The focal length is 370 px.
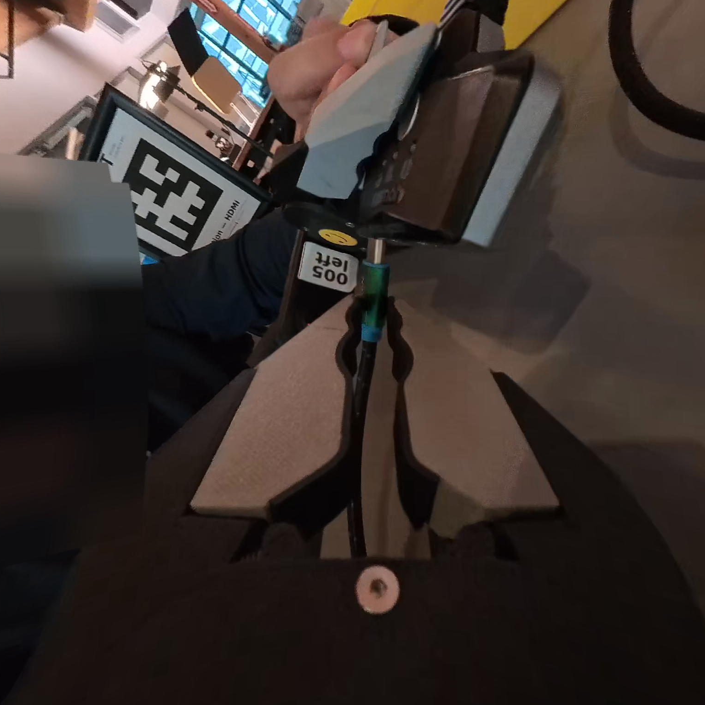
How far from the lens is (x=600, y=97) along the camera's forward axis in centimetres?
17.8

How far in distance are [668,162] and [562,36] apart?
0.537ft

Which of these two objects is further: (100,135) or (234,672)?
(100,135)

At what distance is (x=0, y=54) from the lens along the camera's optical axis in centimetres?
363.1

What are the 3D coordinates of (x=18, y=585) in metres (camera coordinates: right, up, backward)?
(-0.277, -0.191, -0.340)

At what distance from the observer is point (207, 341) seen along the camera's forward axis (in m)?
0.513

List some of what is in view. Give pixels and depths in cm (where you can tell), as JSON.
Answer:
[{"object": "grey table", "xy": [675, 324], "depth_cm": 11.4}, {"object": "green cable plug", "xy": [374, 291]}]

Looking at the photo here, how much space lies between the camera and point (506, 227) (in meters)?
0.201

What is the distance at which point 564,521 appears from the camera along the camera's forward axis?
62 mm

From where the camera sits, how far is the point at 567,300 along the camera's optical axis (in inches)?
5.96

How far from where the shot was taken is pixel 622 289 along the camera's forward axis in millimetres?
133

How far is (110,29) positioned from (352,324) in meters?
6.843

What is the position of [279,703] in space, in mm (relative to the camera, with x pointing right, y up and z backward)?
(-8, -38, -43)

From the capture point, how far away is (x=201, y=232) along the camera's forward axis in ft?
2.470

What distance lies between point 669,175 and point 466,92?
0.370 feet

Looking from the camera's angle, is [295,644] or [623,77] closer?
[295,644]

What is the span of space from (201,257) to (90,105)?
5.276m
